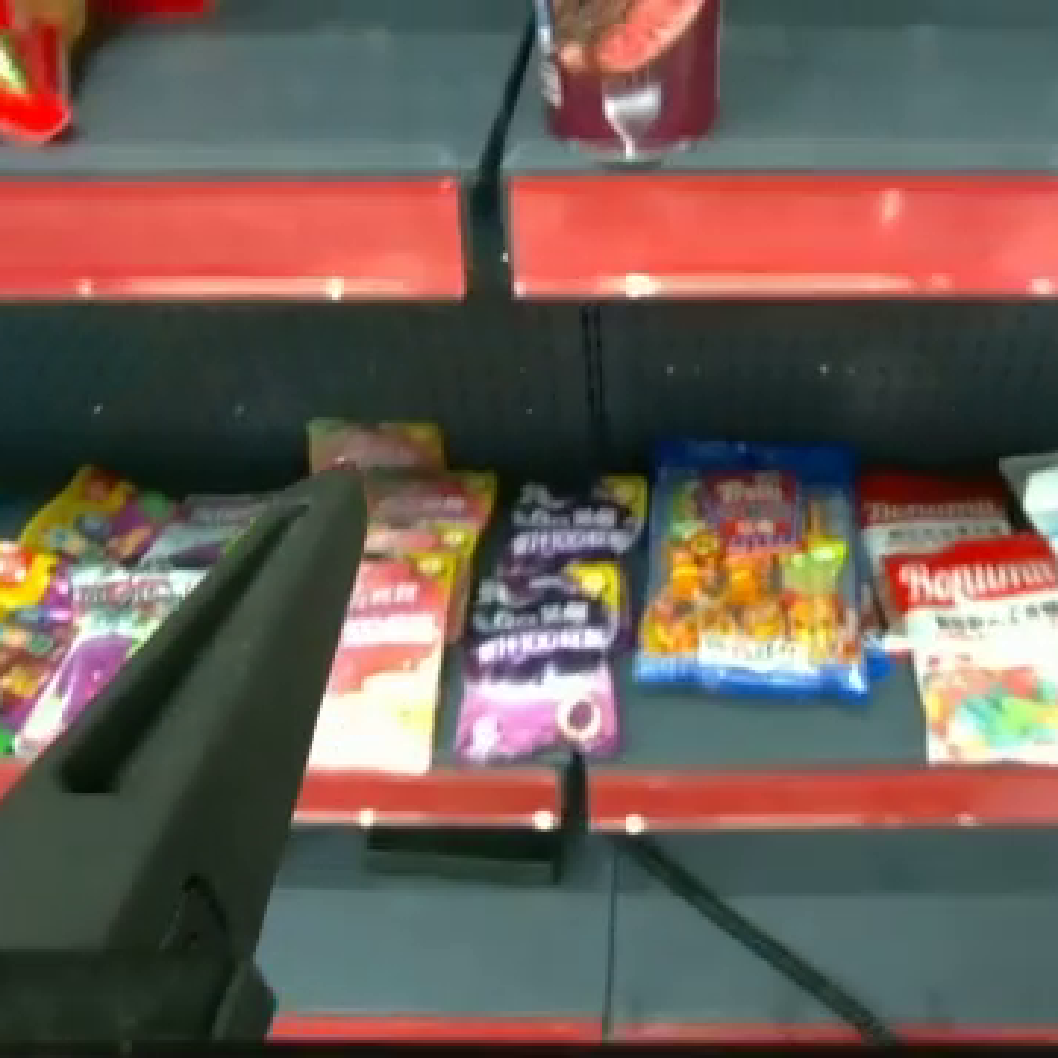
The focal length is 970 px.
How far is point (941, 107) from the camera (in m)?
0.360
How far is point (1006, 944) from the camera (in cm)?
92.2
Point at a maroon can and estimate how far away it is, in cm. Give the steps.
Location: (630, 48)
Edges: (542, 80), (718, 80)
Apparent size = 718 - 542 = 176 px
Physical size: about 6.1 cm
Depth = focal length * physical size / apparent size = 970 * 6.1 / 176 = 33.6 cm
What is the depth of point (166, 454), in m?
0.801
